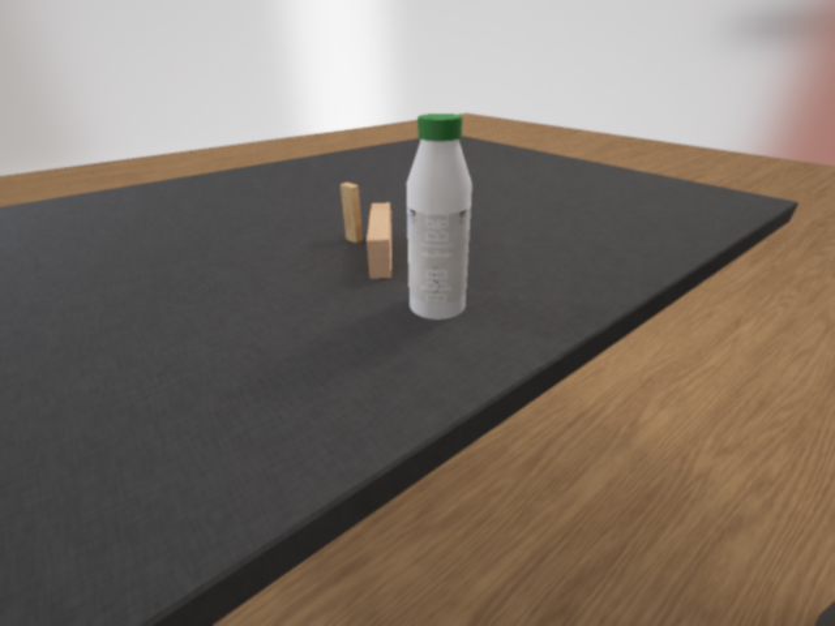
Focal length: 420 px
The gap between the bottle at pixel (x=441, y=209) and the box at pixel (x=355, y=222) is 13.4 centimeters.
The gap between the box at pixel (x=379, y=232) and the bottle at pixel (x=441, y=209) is 4.0 centimeters.
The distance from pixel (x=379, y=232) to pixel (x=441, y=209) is 11.4 centimeters.
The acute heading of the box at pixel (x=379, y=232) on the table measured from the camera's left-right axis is 87°.
